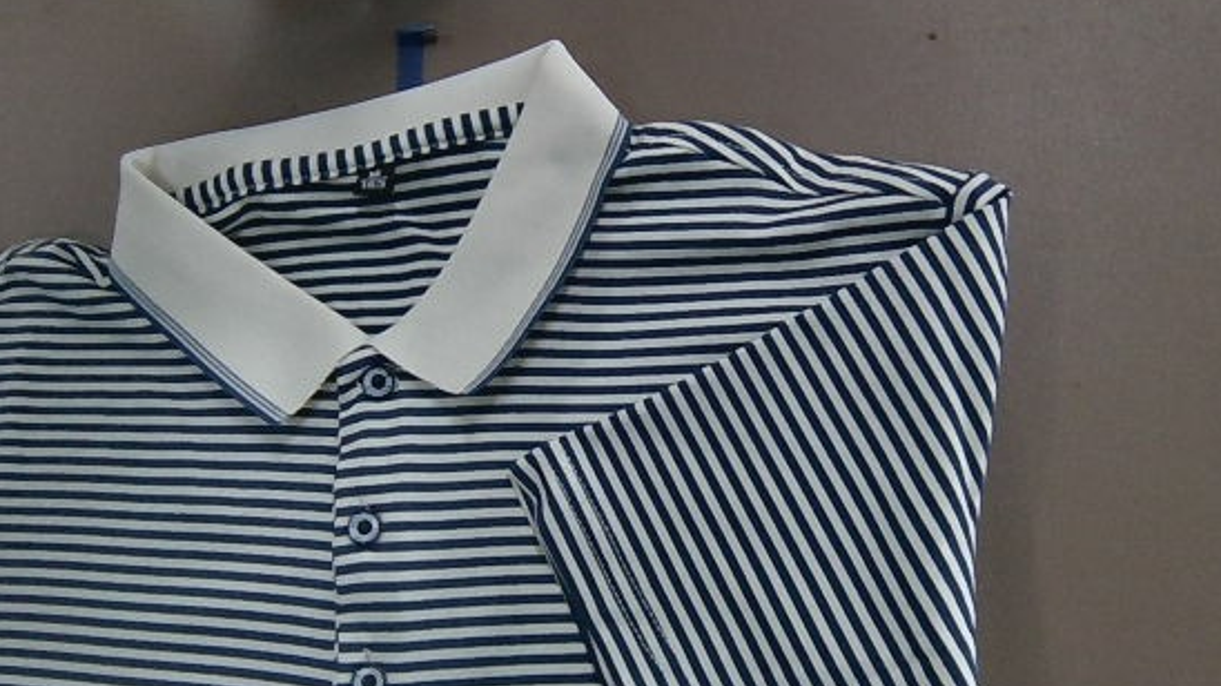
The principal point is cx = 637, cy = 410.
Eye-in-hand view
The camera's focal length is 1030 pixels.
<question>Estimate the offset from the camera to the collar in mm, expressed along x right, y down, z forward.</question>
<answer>(-131, -26, 358)</answer>
